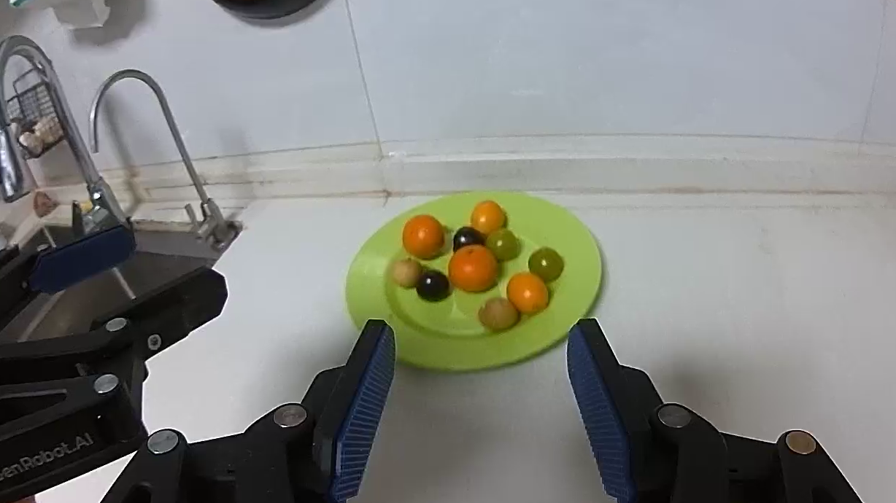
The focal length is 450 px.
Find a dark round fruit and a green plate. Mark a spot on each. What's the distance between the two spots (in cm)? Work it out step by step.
Dark round fruit: at (435, 285), depth: about 35.7 cm
Green plate: at (443, 334), depth: about 33.3 cm
Offset across the image: about 3.5 cm
Depth offset = 35.7 - 33.3 = 2.4 cm
Total distance = sqrt(offset across the image^2 + depth offset^2) = sqrt(3.5^2 + 2.4^2) = 4.2 cm
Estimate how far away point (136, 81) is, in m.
0.501
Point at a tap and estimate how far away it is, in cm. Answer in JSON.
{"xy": [107, 212], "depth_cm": 53.0}
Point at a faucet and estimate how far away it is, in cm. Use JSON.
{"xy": [212, 229], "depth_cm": 49.1}
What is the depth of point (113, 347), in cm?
8.7
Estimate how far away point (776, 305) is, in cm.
31.1
